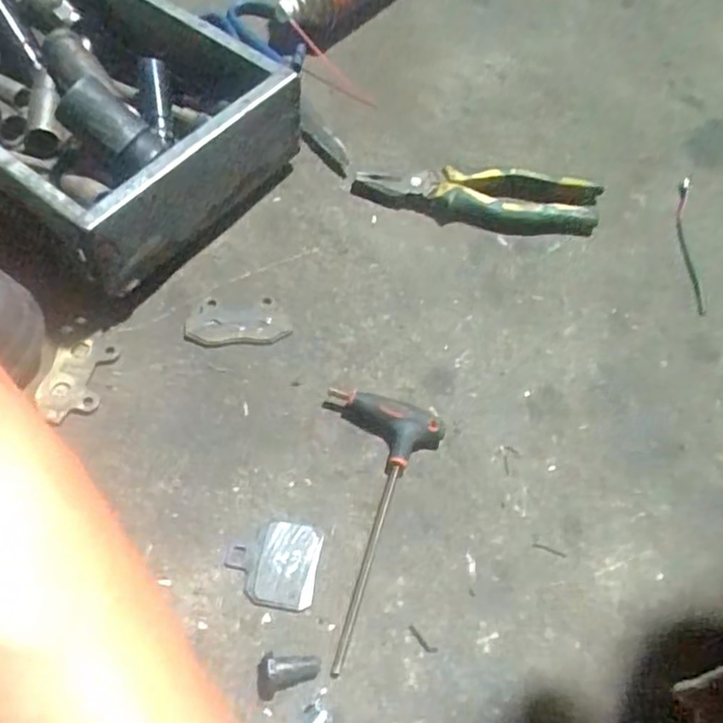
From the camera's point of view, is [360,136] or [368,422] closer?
[368,422]

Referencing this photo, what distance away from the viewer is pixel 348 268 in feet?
1.58

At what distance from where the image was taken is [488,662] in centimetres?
35.7

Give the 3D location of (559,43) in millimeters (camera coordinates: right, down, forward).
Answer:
(187, -300, 601)

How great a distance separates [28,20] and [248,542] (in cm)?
45.2

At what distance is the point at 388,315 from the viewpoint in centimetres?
46.9

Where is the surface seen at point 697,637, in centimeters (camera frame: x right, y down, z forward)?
(19.6, 16.0, 37.1)

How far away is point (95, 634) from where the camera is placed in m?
0.15

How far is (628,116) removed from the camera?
22.24 inches

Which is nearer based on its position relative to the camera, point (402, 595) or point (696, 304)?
point (402, 595)

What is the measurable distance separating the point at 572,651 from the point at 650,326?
24.5 centimetres

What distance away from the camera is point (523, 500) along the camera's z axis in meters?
0.41

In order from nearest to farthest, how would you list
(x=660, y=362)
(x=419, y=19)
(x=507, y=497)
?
1. (x=507, y=497)
2. (x=660, y=362)
3. (x=419, y=19)

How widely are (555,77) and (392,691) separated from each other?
52.9cm

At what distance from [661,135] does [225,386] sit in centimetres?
43.4

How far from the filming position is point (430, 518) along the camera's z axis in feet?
1.29

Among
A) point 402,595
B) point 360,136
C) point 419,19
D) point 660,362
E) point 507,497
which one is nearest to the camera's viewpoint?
point 402,595

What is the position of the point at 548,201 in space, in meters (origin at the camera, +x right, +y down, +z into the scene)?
(0.150, -0.128, 0.512)

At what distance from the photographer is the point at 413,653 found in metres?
0.35

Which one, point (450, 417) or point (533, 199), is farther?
point (533, 199)

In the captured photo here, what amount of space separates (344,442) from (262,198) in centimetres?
20.7

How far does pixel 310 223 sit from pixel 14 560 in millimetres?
381

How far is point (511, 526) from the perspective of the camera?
15.78 inches
